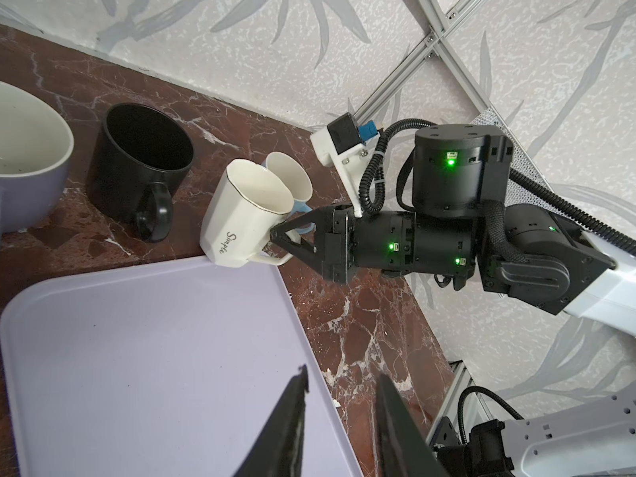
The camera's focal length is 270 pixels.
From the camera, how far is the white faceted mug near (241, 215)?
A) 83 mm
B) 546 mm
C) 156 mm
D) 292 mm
D) 292 mm
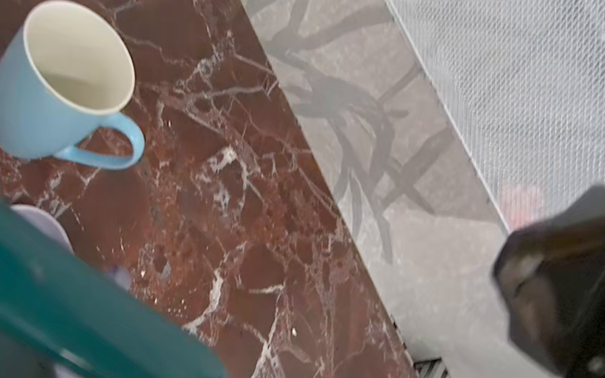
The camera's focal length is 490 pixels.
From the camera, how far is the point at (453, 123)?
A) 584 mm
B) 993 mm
A) 584 mm
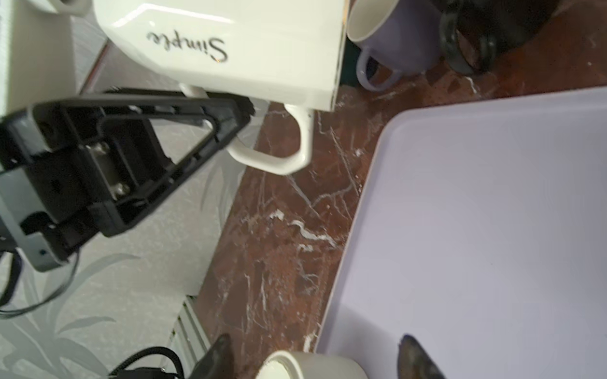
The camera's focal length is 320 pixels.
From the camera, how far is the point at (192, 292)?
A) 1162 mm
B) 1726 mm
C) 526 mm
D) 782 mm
D) 782 mm
